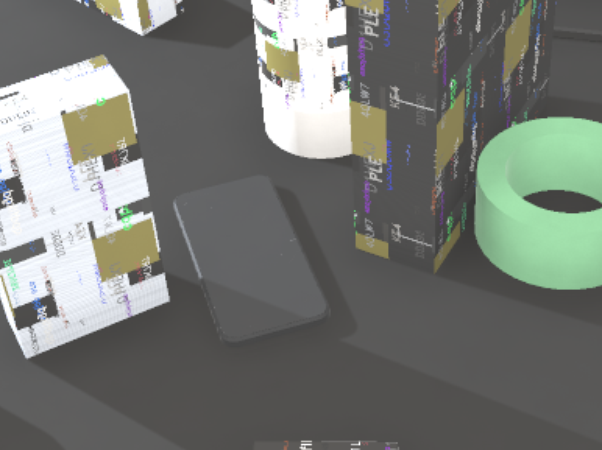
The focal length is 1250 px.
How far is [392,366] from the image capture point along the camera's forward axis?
730 millimetres

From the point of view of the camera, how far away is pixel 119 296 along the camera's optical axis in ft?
2.483

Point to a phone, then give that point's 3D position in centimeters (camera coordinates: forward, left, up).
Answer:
[250,262], at (79.0, 3.2, -2.4)

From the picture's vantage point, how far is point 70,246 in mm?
715

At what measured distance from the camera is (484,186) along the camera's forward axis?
0.769 meters

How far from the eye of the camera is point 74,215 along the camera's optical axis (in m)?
0.702
